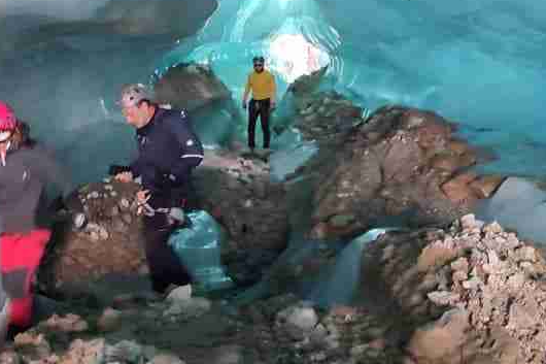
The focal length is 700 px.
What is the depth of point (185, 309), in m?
2.902
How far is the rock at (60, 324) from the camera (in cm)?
279.7
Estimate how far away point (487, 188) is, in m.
4.211
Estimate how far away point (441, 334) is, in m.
2.262
